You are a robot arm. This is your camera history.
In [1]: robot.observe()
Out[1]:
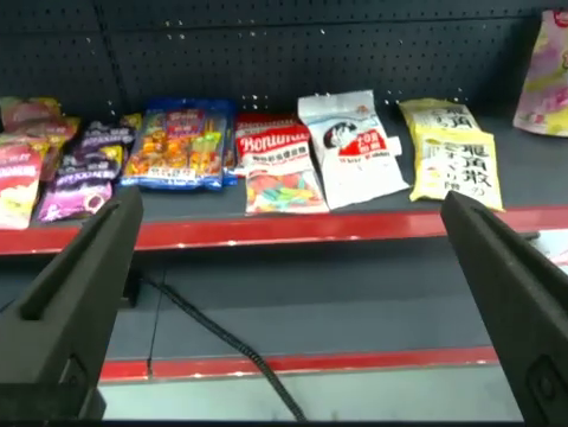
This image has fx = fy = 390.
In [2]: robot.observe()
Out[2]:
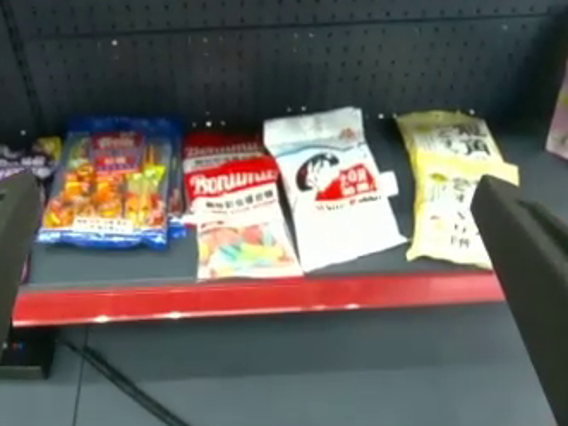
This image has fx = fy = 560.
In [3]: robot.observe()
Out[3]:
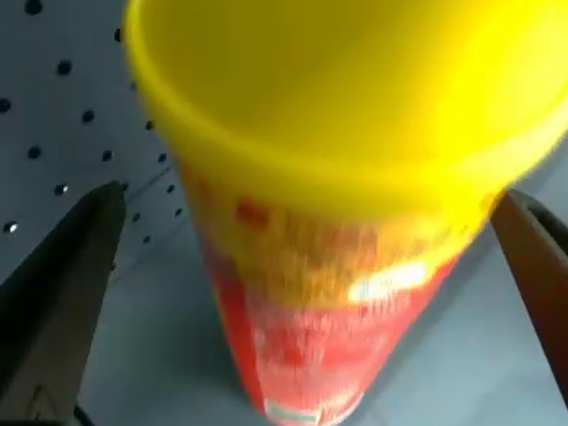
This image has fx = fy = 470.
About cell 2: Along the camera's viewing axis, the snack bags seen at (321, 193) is seven hundred twenty-six millimetres out.
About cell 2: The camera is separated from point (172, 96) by eight hundred ten millimetres.
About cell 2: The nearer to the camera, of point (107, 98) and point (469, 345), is point (107, 98).
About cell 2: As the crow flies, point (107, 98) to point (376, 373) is six hundred sixty-one millimetres.
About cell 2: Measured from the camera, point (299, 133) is seven hundred seventy-eight millimetres away.
